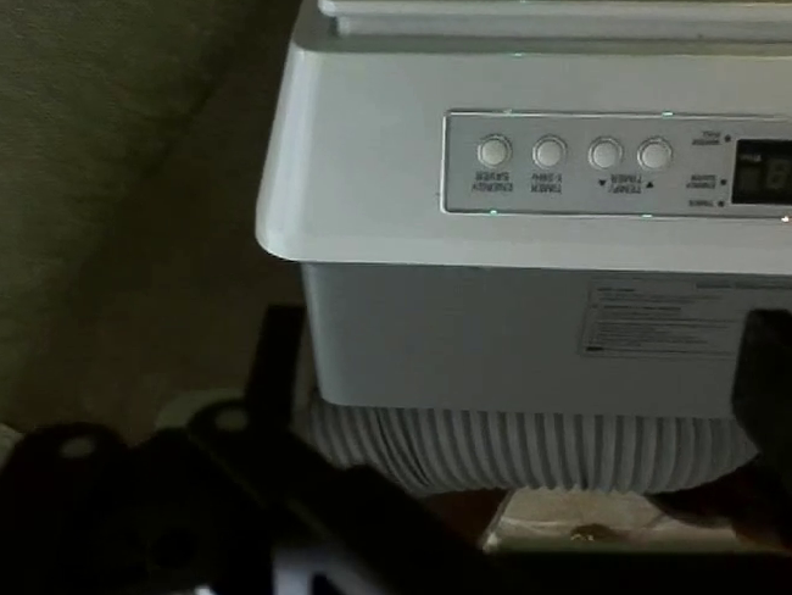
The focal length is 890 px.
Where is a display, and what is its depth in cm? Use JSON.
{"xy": [776, 178], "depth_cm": 40.5}
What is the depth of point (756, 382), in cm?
15.6
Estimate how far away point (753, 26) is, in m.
0.404
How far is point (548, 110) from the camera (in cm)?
40.6
